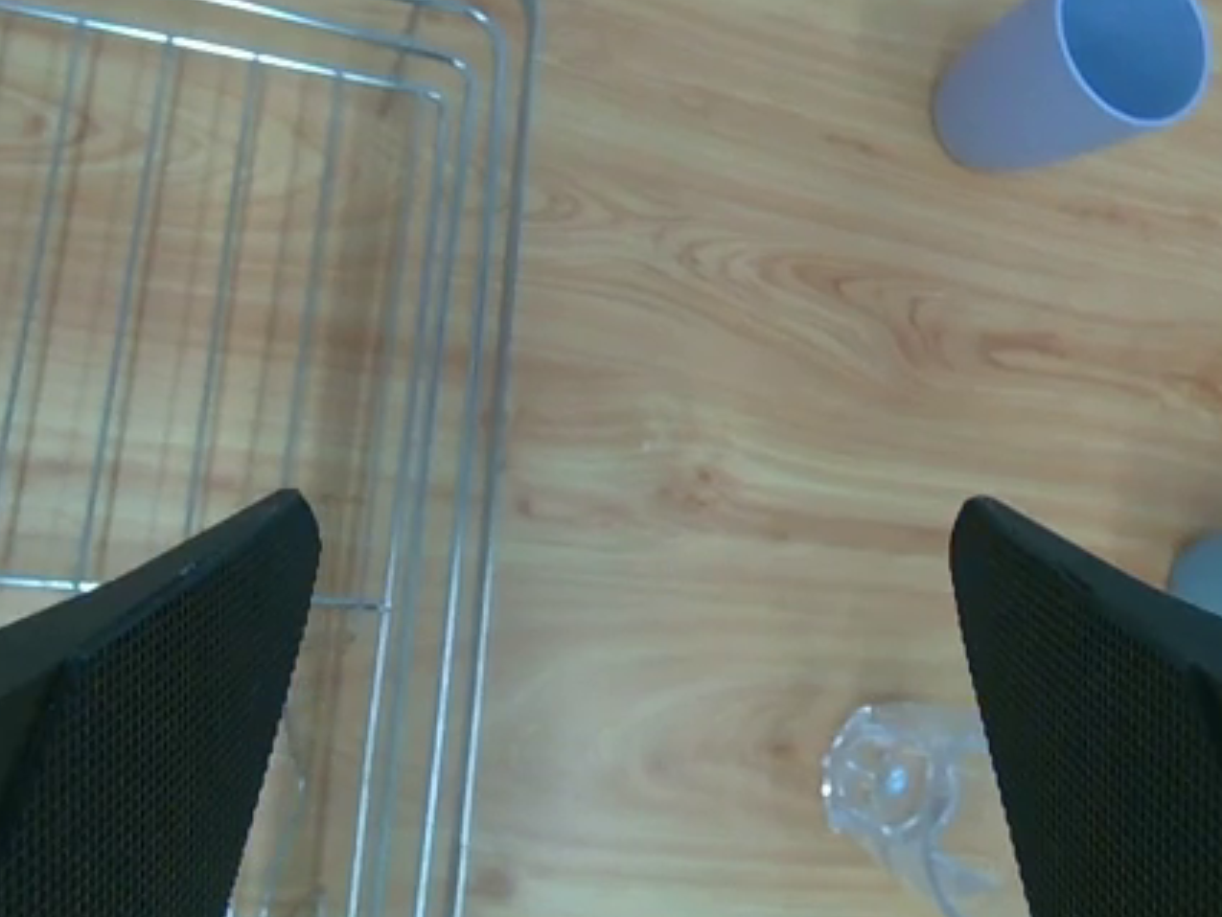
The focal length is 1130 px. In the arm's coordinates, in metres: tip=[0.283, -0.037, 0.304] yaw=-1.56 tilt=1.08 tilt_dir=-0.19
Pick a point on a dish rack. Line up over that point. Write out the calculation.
Dish rack: at (113, 148)
Spot straight below the gripper: (373, 543)
Gap right in the picture ≈ -0.101 m
Gap up in the picture ≈ 0.143 m
Picture right, in the arm's axes = (cos(yaw), sin(yaw)) = (cos(-1.56), sin(-1.56)) = (0.011, -1.000)
Picture up, in the arm's axes = (-sin(yaw), cos(yaw)) = (1.000, 0.011)
Move = gap right · picture right + gap up · picture up = -0.101 · (0.011, -1.000) + 0.143 · (1.000, 0.011) = (0.142, 0.103) m
Goal = tip + move = (0.283, -0.037) + (0.142, 0.103) = (0.425, 0.066) m
Length of the move = √(0.142² + 0.103²) = 0.175 m
Lined up before the move (within 0.02 m)? 0.175 ≥ 0.02, so no
